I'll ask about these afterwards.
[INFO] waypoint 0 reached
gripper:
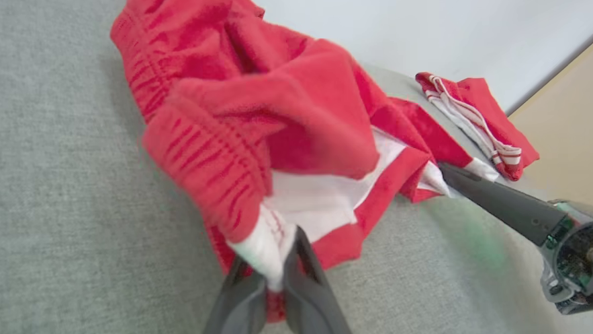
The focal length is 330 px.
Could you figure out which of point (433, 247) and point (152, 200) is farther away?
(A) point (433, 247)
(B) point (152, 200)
A

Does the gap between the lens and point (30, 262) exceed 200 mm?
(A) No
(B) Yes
A

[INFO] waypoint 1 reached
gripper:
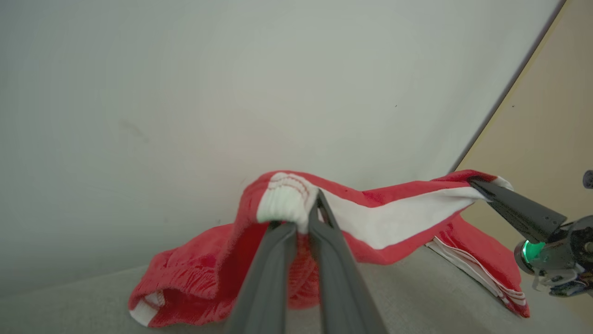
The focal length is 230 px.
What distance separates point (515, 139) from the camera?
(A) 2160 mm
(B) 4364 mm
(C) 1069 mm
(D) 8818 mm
C

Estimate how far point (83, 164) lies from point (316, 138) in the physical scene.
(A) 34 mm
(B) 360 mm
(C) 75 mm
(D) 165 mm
B

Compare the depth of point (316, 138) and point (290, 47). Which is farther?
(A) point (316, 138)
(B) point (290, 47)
A

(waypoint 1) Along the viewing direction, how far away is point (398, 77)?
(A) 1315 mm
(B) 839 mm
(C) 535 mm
C

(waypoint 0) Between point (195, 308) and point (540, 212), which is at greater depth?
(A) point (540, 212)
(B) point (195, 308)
A

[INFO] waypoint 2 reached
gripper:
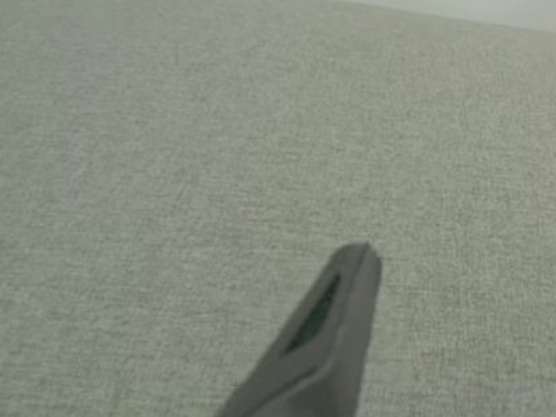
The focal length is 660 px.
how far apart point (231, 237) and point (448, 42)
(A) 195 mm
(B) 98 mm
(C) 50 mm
A

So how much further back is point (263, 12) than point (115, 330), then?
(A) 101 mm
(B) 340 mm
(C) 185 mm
C

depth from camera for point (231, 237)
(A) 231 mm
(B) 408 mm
A

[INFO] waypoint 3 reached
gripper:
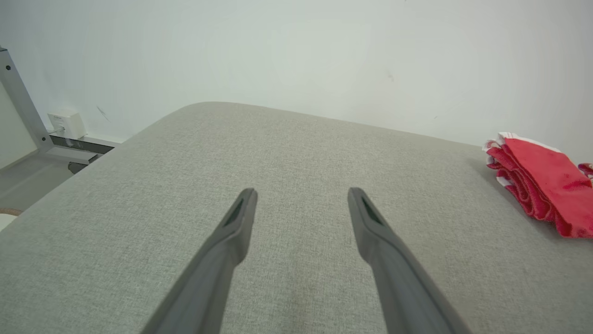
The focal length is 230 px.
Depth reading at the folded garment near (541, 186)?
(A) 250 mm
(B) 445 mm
A

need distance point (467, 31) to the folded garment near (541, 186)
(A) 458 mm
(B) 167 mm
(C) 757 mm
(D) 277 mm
A

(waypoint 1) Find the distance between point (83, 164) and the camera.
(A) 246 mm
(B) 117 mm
A

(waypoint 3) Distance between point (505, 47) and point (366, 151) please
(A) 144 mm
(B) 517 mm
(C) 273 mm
B

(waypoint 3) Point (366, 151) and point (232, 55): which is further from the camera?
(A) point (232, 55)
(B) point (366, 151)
A

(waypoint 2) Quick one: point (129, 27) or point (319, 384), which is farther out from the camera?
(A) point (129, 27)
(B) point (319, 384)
A

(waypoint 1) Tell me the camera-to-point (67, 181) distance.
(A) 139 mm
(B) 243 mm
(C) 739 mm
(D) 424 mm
B

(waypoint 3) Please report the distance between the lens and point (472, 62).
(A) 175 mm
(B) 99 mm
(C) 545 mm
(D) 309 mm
C

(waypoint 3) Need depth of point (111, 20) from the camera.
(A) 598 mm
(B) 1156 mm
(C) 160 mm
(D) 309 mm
A

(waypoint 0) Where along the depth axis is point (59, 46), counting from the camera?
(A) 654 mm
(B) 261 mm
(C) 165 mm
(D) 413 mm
C

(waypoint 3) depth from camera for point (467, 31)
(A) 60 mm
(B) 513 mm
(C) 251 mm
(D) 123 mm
B

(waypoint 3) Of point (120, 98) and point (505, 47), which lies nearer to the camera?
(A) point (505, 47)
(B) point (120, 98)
A

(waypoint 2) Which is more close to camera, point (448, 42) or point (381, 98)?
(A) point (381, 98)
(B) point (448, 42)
A

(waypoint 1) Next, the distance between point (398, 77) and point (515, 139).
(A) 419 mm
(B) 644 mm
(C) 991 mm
C

